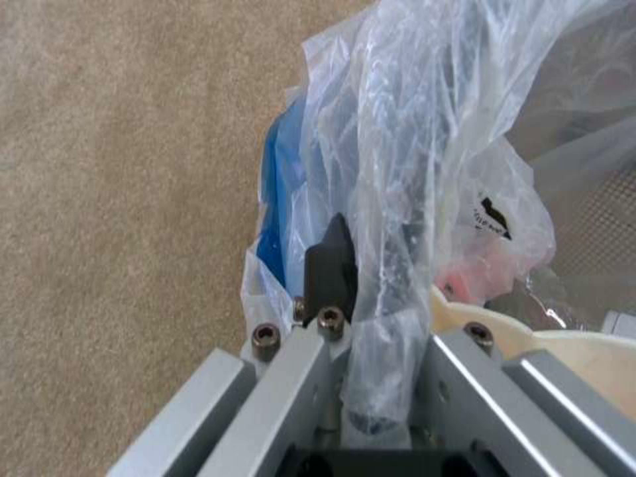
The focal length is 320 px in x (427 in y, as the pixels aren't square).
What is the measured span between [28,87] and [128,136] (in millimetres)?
141

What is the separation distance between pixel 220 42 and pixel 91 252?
278 millimetres

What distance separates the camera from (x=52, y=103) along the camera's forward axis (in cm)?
40.8

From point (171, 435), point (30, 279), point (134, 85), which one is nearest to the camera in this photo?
point (171, 435)

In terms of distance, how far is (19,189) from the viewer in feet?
1.211

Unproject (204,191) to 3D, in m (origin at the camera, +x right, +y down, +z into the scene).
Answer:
(-0.139, -0.046, 0.397)

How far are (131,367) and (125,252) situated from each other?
0.318 ft

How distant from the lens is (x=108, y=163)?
39.2cm

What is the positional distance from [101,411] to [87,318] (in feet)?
0.245

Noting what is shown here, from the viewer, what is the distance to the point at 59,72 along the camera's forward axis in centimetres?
42.3

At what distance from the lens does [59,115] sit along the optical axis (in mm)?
404

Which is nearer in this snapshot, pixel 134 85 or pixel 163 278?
pixel 163 278

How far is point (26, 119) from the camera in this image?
397mm

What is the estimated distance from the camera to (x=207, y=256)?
1.223 feet

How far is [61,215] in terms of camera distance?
36.5cm

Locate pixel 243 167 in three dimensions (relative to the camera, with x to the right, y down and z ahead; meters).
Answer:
(-0.094, -0.070, 0.414)

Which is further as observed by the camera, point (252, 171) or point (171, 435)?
point (252, 171)
